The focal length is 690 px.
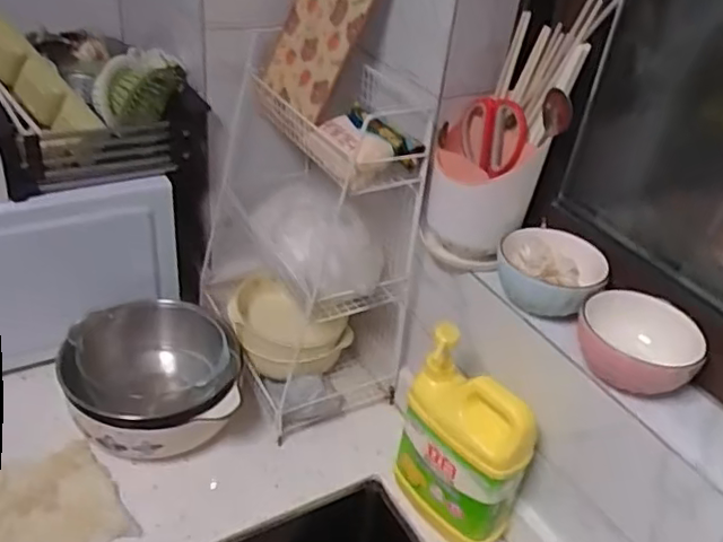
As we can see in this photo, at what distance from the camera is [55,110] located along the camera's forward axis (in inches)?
35.25

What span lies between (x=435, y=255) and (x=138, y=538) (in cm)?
46.9

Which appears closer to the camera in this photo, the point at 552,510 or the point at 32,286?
the point at 552,510

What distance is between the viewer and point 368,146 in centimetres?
77.4

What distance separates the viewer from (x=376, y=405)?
995mm

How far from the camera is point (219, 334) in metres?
0.974

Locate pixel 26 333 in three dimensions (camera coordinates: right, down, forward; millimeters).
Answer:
(-466, 87, 965)

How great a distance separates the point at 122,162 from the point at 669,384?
0.710 m

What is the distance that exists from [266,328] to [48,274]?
308mm

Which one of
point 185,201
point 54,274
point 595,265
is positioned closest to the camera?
point 595,265

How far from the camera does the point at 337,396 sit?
3.102 ft

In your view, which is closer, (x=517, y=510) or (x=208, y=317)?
(x=517, y=510)

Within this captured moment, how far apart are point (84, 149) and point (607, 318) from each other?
0.664m

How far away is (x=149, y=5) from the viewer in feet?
4.021

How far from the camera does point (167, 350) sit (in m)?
0.985

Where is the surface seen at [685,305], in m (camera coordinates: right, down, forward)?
(0.330, 0.035, 0.708)

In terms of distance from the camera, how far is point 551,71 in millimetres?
732

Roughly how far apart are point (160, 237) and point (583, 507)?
0.629m

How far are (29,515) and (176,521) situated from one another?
16.7 centimetres

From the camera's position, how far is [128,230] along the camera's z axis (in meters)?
0.931

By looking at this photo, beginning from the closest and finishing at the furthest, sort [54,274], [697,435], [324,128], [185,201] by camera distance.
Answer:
[697,435], [324,128], [54,274], [185,201]

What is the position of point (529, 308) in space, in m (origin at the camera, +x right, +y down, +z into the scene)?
(0.177, 0.040, 0.733)

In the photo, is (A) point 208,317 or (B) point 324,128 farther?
(A) point 208,317
